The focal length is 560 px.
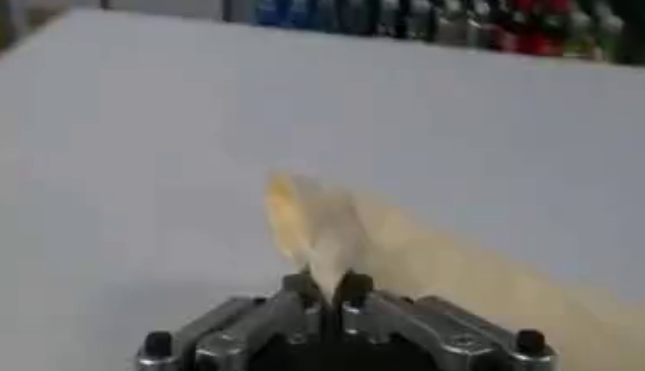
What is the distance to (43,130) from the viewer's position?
408mm

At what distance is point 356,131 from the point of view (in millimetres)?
438

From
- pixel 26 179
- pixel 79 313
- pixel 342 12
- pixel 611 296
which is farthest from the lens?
pixel 342 12

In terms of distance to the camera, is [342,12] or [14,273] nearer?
[14,273]

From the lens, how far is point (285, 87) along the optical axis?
0.487 meters

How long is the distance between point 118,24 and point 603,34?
1134 mm

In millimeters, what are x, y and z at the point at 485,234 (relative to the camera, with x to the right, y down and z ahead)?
(100, 29, 357)

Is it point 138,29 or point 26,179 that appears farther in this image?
point 138,29

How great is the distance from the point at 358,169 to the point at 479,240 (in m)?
0.096

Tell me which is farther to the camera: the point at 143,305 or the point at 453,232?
the point at 453,232

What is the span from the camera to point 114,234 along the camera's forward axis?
1.083 ft

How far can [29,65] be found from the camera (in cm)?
48.6

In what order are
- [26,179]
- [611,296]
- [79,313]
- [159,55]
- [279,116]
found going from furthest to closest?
[159,55], [279,116], [26,179], [611,296], [79,313]

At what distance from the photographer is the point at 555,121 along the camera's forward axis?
1.553 feet

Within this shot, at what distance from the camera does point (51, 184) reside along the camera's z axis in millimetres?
360

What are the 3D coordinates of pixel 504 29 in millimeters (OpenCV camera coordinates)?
(422, -365, 1310)

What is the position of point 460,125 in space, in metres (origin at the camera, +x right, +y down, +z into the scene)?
(0.110, -0.050, 0.458)

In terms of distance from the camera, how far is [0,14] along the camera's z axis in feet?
3.182

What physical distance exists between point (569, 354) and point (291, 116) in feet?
0.845

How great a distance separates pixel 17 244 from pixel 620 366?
32.6cm

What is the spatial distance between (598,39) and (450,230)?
3.798 ft

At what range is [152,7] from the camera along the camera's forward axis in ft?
6.577

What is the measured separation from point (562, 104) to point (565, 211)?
0.153 metres
